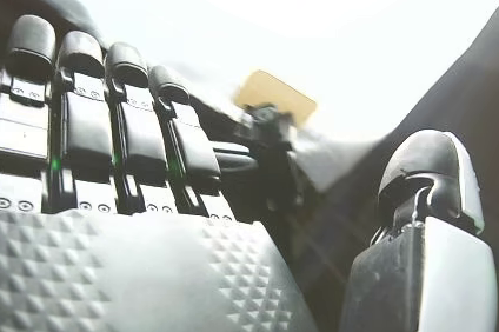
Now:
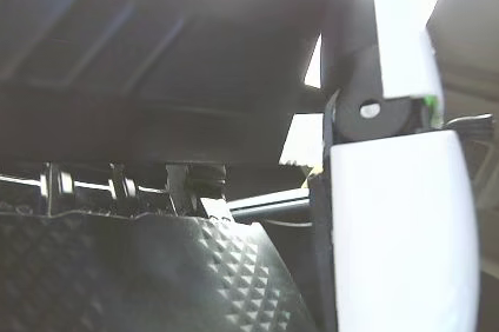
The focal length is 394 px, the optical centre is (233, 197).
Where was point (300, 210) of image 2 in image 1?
[239, 162]
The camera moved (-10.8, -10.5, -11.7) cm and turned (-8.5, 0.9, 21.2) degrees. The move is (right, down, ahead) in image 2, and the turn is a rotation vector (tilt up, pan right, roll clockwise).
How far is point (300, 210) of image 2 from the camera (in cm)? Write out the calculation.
Match in image 1: (239, 162)
Lens distortion: small
Without the rotation = (239, 162) rotated by (8.5, -0.9, -21.2) degrees = (209, 105)
Disparity in y = 105 - 210 = -105 px
Pixels from centre = 105 - 197 = -92 px
Depth = (focal length × move down - pixels from centre × move ahead) / disparity = (394 × (-10.5) - (-92) × (-11.7)) / (-105) = (-4137 - 1076.4) / (-105) = -5213.4 / (-105) = 49.7 cm
